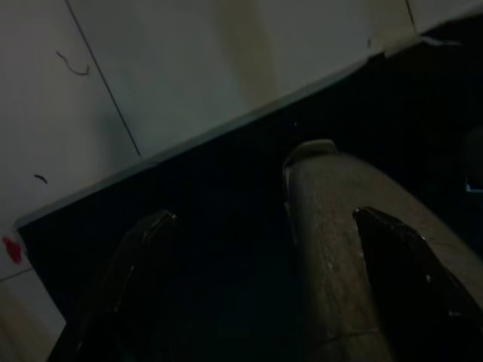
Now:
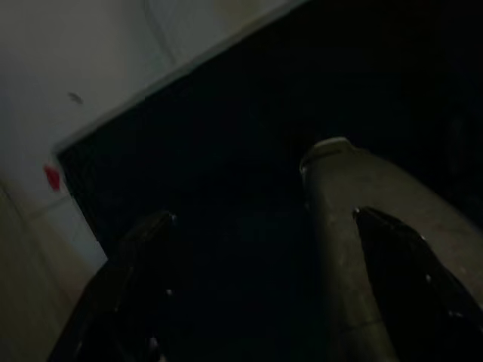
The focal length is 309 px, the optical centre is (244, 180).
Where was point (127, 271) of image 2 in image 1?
on the gripper
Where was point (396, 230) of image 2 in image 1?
on the gripper
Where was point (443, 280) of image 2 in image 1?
on the gripper
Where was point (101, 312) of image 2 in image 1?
on the gripper
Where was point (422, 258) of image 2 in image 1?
on the gripper
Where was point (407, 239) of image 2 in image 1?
on the gripper
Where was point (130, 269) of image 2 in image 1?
on the gripper
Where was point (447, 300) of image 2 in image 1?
on the gripper
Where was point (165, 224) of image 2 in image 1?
on the gripper
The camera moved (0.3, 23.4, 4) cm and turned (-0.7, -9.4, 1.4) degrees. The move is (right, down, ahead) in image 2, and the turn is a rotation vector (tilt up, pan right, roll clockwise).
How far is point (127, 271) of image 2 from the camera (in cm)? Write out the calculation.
In image 1: it moves with the camera, so can't triangulate
Depth by eye ≈ 7.3 cm
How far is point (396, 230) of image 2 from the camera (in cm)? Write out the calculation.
In image 1: it moves with the camera, so can't triangulate
Depth by eye ≈ 8.6 cm
